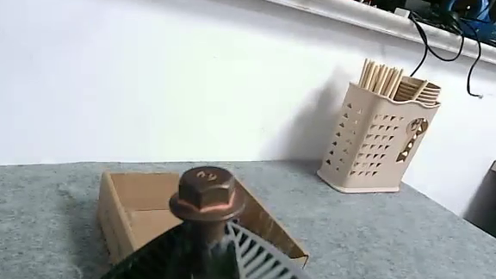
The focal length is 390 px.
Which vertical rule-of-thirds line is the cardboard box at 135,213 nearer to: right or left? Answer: left
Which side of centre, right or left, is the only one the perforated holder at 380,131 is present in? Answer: right
